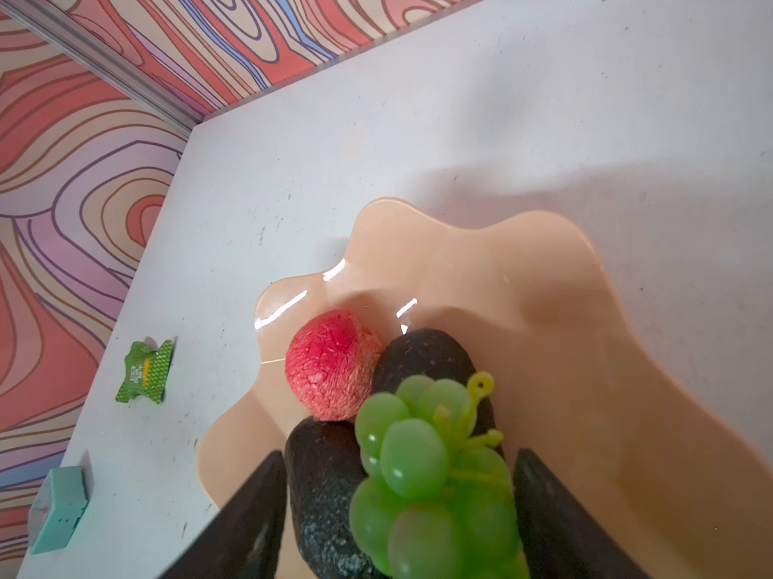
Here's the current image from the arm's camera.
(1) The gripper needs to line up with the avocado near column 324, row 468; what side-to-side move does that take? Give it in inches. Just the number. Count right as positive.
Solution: -1.4
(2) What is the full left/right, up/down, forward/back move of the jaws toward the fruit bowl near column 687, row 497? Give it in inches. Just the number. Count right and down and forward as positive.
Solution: 3.7, 0.8, 0.1
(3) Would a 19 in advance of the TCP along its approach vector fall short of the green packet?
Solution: no
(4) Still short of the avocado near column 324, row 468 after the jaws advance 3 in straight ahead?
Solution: no
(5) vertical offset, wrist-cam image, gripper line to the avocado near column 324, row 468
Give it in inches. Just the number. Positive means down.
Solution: 3.0
